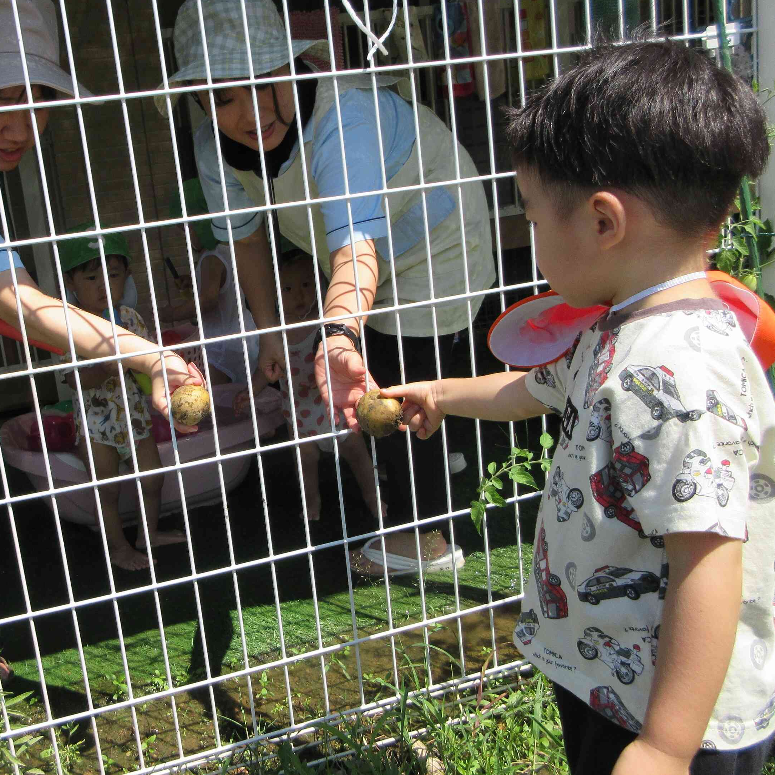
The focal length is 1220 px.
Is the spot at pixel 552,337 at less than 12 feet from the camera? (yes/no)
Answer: Yes
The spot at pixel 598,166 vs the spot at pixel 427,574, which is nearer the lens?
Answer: The spot at pixel 598,166
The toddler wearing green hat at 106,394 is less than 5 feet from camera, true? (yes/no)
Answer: No
